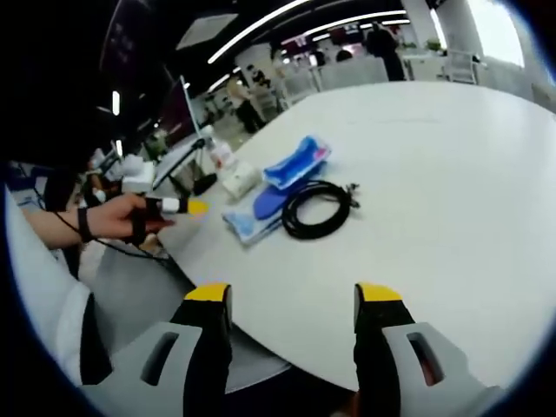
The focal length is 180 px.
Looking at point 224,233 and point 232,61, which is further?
point 232,61

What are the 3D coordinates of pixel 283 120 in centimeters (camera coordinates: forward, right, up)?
(80.6, -1.5, 39.3)

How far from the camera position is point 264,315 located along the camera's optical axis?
0.199m

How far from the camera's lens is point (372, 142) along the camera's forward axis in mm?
373

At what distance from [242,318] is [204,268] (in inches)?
5.57

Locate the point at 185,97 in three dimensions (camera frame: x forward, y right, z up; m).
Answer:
(0.480, -0.345, 0.361)

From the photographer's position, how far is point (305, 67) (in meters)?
2.960

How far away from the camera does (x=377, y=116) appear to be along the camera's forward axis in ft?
1.525

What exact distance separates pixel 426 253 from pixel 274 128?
0.745m

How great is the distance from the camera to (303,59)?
112.70 inches

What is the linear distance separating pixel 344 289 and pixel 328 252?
2.29 inches

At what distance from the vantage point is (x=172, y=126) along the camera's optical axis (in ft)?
2.115

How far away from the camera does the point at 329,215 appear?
0.907ft

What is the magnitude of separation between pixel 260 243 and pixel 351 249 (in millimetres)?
146

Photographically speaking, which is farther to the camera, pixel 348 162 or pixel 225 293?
pixel 348 162

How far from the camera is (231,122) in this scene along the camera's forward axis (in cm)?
440.6

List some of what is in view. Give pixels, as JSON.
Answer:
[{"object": "cable", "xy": [316, 208]}, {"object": "tabletop", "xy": [452, 174]}]

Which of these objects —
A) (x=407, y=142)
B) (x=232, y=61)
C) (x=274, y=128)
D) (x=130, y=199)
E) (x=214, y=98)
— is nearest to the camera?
(x=130, y=199)
